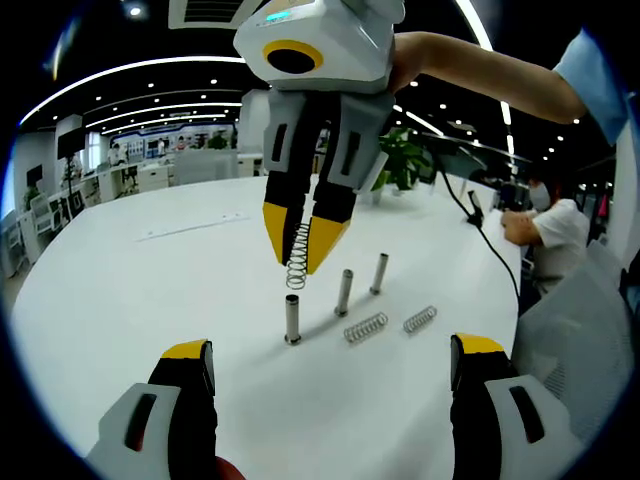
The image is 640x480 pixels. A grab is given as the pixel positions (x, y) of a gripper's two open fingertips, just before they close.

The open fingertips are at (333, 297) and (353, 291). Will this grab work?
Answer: Yes

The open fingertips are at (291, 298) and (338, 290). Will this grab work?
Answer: No

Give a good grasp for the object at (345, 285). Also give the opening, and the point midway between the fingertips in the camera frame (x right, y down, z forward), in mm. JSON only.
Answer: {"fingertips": [[330, 291], [358, 296]], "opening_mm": 32, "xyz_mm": [17, 58, 235]}

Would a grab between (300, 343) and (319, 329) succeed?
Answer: No

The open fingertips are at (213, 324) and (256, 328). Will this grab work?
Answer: No

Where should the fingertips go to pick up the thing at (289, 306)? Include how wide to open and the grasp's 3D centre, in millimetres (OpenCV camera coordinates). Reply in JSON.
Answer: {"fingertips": [[269, 319], [316, 324]], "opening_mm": 45, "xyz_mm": [-34, 74, 186]}

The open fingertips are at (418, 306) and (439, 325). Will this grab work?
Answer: Yes

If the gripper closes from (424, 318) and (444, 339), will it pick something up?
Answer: No

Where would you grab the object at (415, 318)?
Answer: [[410, 312], [430, 329]]

